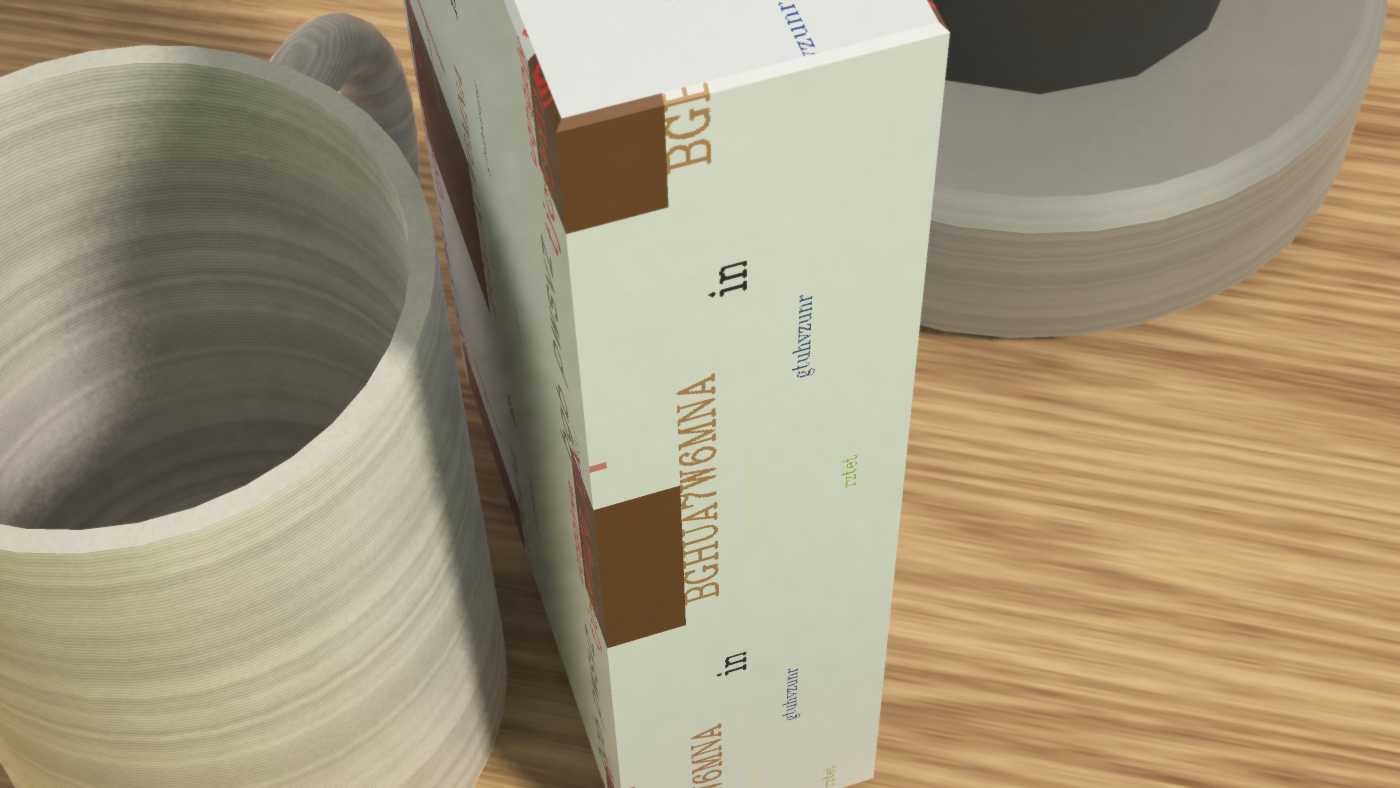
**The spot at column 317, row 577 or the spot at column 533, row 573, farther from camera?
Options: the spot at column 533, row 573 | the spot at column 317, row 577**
the spot at column 533, row 573

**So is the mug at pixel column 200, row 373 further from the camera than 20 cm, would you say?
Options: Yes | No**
Yes

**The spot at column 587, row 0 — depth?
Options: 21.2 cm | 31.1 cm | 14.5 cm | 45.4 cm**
21.2 cm

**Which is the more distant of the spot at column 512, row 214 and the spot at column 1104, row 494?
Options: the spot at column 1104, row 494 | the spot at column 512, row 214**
the spot at column 1104, row 494

